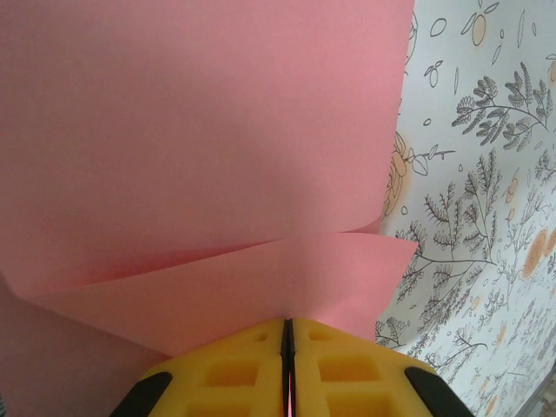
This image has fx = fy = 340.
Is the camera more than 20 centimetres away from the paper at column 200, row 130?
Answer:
no
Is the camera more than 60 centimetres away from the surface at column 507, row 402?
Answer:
no
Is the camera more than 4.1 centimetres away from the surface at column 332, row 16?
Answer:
yes
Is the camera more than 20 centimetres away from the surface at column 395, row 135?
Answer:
no
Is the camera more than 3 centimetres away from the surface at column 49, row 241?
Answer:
yes
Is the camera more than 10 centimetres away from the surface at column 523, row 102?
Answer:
yes
